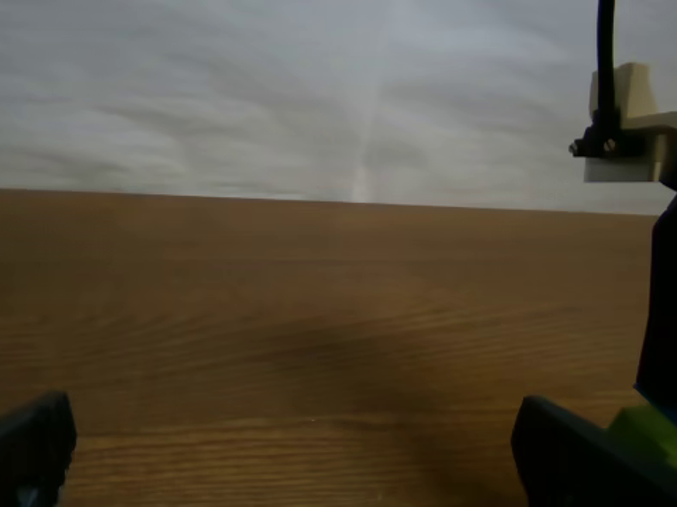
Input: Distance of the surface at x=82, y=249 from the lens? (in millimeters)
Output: Around 451 millimeters.
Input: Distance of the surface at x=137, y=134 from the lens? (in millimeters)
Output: Around 564 millimeters.
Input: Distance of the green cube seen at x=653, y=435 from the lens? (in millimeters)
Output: Around 232 millimeters.
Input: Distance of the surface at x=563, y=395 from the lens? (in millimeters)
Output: Around 398 millimeters.
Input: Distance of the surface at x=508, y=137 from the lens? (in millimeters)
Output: Around 720 millimeters.
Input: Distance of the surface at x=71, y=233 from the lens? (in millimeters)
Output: Around 478 millimeters.
